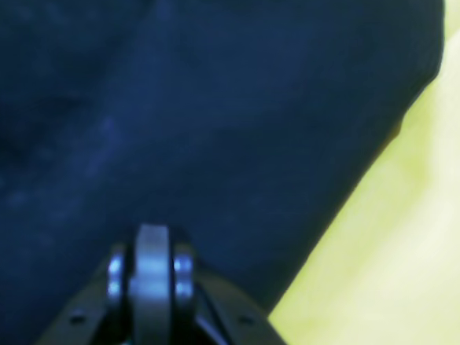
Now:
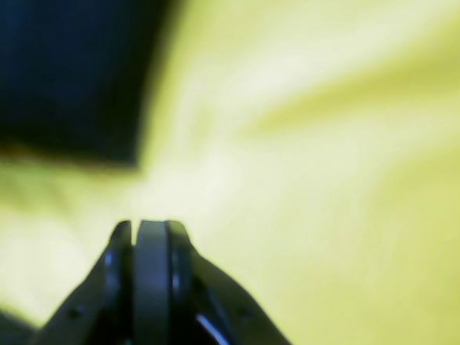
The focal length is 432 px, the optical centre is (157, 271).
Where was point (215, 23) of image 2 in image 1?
[324, 326]
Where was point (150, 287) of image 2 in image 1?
moved
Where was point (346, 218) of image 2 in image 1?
out of view
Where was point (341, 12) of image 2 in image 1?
out of view
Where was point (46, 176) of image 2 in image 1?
out of view
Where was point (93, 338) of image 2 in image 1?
on the gripper
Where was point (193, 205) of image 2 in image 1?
out of view
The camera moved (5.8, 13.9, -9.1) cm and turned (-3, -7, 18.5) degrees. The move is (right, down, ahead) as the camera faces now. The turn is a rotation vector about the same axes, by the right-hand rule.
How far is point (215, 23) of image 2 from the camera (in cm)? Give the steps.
Match in image 1: (324, 326)
Lens distortion: small
With the camera's turn undone = (324, 326) rotated by (3, 7, -18.5) degrees = (393, 238)
Shift in y = 238 − 23 = 215 px
Pixels from centre = 238 − 271 = -33 px
Depth = (focal length × move down − pixels from centre × move ahead) ÷ shift = (432 × 13.9 − (-33) × (-9.1)) ÷ 215 = (6004.8 − 300.3) ÷ 215 = 5704.5 ÷ 215 = 26.5 cm
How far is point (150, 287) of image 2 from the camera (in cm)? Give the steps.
Match in image 1: it moved, so can't triangulate
Depth by eye ≈ 9.3 cm
